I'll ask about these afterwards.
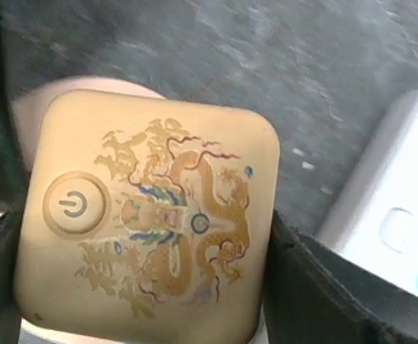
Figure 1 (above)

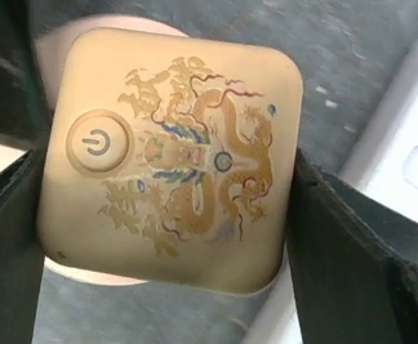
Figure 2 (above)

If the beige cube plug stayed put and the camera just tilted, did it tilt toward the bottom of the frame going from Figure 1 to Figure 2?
yes
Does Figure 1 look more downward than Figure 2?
no
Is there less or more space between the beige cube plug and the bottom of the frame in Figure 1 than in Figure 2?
less
